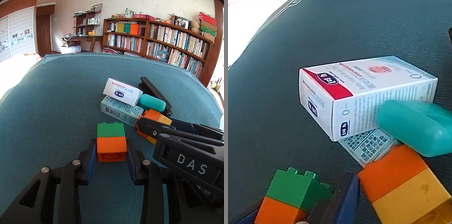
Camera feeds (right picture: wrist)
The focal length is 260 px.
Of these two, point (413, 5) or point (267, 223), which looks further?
point (413, 5)

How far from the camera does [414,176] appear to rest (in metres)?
0.108

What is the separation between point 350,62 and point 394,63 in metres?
0.030

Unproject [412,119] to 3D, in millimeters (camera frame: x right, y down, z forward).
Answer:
(34, 3, 114)

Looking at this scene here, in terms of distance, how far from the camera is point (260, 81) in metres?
0.312

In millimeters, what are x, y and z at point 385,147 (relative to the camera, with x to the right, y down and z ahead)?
(24, 19, 133)

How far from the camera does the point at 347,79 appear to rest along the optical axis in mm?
138

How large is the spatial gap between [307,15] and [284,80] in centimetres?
16.1

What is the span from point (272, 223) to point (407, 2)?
0.268 m

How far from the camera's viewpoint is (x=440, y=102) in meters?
0.159

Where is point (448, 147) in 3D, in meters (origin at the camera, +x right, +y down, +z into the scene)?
(0.050, 0.017, 0.109)

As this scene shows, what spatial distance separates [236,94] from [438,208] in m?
0.302

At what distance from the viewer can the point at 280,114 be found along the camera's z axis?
24.4 cm

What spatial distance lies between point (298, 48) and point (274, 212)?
0.233 metres

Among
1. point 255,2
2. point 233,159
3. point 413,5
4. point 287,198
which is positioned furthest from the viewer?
point 255,2

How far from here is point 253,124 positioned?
0.841 feet

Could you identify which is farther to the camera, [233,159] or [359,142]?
[233,159]

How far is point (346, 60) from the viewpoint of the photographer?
0.248 meters

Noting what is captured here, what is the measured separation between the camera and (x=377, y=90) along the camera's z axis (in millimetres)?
129

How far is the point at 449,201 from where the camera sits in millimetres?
96

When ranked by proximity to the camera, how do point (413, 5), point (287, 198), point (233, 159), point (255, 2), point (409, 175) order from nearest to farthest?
1. point (409, 175)
2. point (287, 198)
3. point (233, 159)
4. point (413, 5)
5. point (255, 2)

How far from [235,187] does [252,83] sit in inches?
6.01

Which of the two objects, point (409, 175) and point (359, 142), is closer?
point (409, 175)
